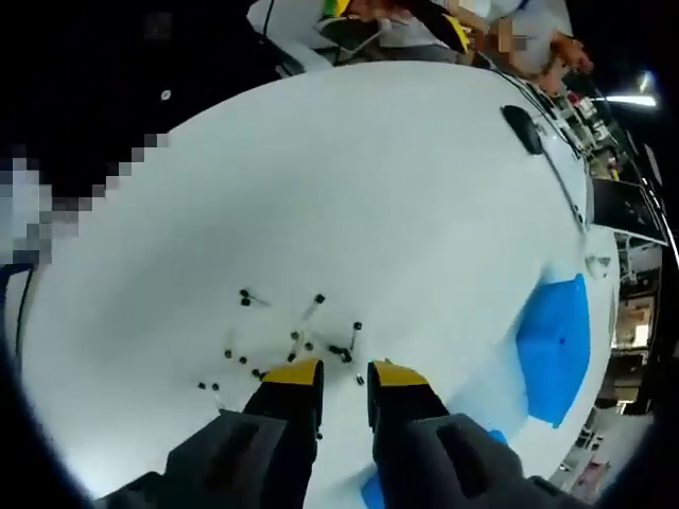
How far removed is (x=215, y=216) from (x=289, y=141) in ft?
0.256

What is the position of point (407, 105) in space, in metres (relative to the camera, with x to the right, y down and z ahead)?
(0.066, -0.158, 0.189)

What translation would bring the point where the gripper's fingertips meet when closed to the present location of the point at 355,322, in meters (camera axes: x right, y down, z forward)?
(-0.004, -0.013, 0.010)

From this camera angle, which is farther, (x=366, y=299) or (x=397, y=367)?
(x=366, y=299)

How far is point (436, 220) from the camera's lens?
166mm

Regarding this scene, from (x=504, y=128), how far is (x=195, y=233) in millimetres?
406

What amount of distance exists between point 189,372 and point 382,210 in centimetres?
17.7

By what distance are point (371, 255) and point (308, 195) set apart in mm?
59

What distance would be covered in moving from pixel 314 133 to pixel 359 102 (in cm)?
6.3

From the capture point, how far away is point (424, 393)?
0.075 metres

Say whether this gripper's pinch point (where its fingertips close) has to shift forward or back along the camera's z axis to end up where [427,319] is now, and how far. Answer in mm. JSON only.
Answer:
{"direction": "forward", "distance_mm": 21}

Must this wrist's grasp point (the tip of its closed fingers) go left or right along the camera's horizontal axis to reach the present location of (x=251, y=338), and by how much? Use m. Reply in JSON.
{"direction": "left", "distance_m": 0.068}

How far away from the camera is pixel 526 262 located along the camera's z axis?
0.189 metres

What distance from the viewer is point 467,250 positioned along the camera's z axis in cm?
16.9

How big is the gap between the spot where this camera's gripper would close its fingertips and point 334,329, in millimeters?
21

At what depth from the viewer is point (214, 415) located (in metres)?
0.104

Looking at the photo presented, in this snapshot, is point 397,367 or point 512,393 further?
point 512,393

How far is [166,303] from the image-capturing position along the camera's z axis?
111 millimetres

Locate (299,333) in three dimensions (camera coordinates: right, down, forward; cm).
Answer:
(-2.8, 4.7, 12.9)

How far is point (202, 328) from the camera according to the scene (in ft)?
0.378

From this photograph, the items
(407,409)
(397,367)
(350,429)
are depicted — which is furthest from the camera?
(350,429)

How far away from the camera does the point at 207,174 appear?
0.133m

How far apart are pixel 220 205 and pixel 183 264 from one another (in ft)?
0.155

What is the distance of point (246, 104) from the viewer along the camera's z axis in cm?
15.0

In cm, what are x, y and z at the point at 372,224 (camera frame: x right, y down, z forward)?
(1.9, -2.2, 15.3)

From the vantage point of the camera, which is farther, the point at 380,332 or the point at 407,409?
the point at 380,332

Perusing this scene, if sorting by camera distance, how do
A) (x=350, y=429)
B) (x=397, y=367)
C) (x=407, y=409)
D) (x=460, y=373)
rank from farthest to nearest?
1. (x=460, y=373)
2. (x=350, y=429)
3. (x=397, y=367)
4. (x=407, y=409)
